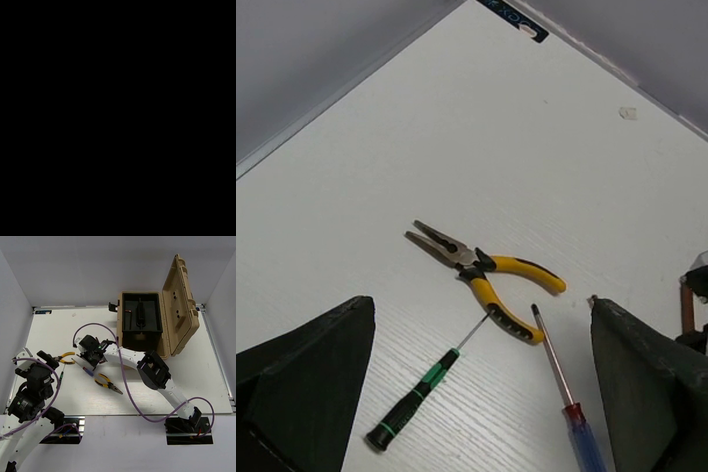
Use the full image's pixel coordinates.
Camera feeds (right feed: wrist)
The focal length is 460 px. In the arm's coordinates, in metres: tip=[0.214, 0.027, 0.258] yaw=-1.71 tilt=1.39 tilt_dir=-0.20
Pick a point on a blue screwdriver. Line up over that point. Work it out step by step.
Blue screwdriver: at (576, 420)
Where the gripper would land: (383, 418)
Error right in the picture ≈ 0.164 m
Error up in the picture ≈ 0.008 m
Picture right, in the arm's axes = (cos(yaw), sin(yaw)) = (cos(-1.71), sin(-1.71)) = (-0.139, -0.990)
Picture up, in the arm's axes = (-sin(yaw), cos(yaw)) = (0.990, -0.139)
Move = error right × picture right + error up × picture up = 0.164 × (-0.139, -0.990) + 0.008 × (0.990, -0.139) = (-0.015, -0.163) m
Target = tip + move = (0.214, 0.027) + (-0.015, -0.163) = (0.199, -0.136) m
Length of the move = √((-0.015)² + (-0.163)²) = 0.164 m
Lined up before the move (within 0.02 m)? 0.164 ≥ 0.02, so no
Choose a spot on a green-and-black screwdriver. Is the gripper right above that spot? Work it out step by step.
Green-and-black screwdriver: at (414, 398)
Where the gripper would land: (383, 418)
Error right in the picture ≈ 0.022 m
Error up in the picture ≈ 0.016 m
Picture right, in the arm's axes = (cos(yaw), sin(yaw)) = (cos(-1.71), sin(-1.71)) = (-0.139, -0.990)
Picture up, in the arm's axes = (-sin(yaw), cos(yaw)) = (0.990, -0.139)
Move = error right × picture right + error up × picture up = 0.022 × (-0.139, -0.990) + 0.016 × (0.990, -0.139) = (0.013, -0.024) m
Target = tip + move = (0.214, 0.027) + (0.013, -0.024) = (0.227, 0.003) m
Length of the move = √(0.013² + (-0.024)²) = 0.027 m
Lined up (within 0.02 m)? 0.027 ≥ 0.02, so no
